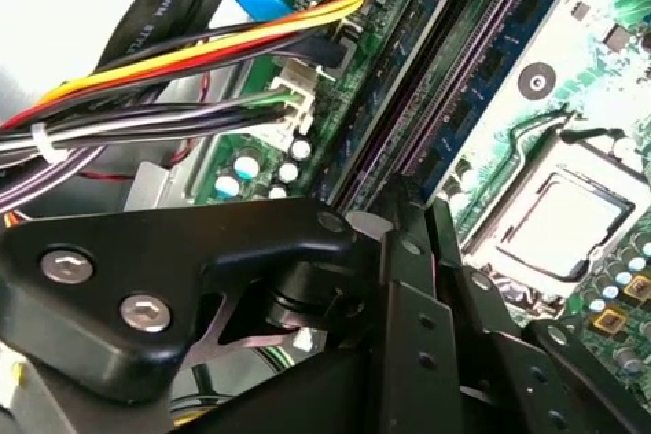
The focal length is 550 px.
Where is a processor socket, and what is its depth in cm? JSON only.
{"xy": [574, 199], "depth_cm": 18.7}
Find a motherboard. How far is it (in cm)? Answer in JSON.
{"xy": [594, 85], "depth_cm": 17.0}
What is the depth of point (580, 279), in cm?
20.4
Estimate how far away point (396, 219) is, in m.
0.146
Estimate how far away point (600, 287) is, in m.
0.206
